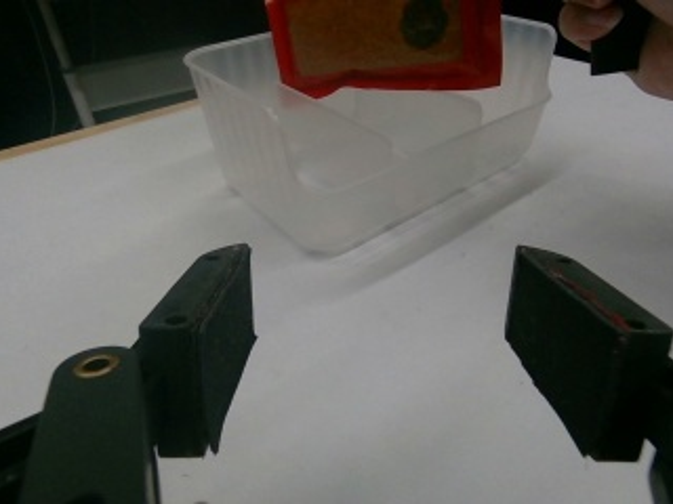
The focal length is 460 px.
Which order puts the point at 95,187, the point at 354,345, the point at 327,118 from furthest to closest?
the point at 95,187 > the point at 327,118 > the point at 354,345

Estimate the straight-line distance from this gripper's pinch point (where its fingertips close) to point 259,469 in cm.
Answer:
10.7

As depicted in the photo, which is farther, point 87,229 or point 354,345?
point 87,229

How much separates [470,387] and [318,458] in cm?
7.3

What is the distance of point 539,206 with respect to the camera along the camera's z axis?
31.1 centimetres

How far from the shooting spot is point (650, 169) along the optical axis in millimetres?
351

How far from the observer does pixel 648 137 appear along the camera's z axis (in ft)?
1.30

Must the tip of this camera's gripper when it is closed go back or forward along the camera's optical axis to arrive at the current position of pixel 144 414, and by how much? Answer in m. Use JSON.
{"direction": "back", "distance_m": 0.056}

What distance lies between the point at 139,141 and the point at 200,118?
0.209 ft

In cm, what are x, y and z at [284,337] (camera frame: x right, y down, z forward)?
(-2.5, 4.2, 22.5)

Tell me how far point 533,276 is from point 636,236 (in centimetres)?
24.5

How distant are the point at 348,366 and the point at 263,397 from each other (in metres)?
0.04

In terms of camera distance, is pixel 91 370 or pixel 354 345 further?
pixel 354 345

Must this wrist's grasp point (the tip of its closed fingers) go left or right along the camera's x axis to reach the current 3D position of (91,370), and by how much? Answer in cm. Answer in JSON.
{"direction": "left", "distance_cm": 4.7}

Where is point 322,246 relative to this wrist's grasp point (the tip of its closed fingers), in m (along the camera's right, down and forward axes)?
(-0.018, -0.010, 0.153)

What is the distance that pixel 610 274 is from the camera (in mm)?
258

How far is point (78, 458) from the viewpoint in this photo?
0.05 metres

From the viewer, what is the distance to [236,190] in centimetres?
32.0

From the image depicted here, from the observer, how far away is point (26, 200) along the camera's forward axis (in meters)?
0.33

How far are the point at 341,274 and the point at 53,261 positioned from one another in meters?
0.17

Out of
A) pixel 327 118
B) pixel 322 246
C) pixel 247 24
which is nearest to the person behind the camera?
pixel 322 246

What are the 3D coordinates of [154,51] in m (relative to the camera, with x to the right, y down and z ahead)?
(-0.645, -0.712, 1.601)

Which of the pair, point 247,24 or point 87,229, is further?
point 247,24

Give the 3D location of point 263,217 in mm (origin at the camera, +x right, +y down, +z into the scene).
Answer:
(-49, -23, 305)

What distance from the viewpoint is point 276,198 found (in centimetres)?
26.8

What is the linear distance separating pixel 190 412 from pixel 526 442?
15.8 centimetres

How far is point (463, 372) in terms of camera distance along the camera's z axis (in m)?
0.21
